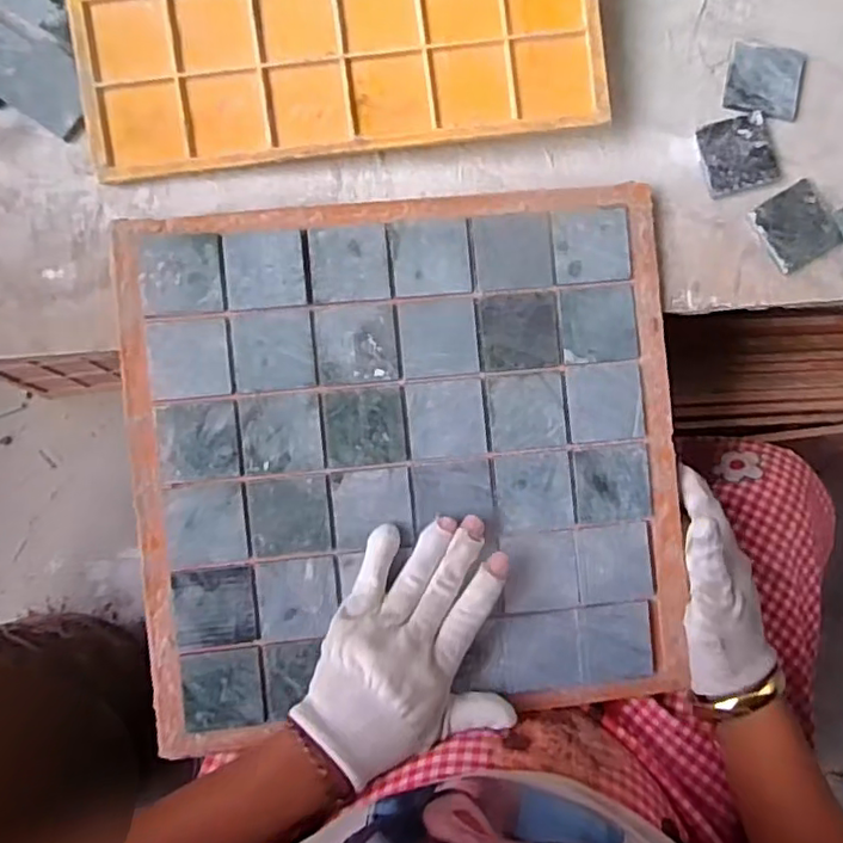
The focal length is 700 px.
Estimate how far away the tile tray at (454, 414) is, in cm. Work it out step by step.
Opposite edges: (132, 493), (674, 446)
Physical span ~ 34.7 cm
Span in the image = sqrt((674 - 132)**2 + (493 - 446)**2) = 544 px
Distance = focal length * physical span / span in the image = 700 * 34.7 / 544 = 44.7 cm
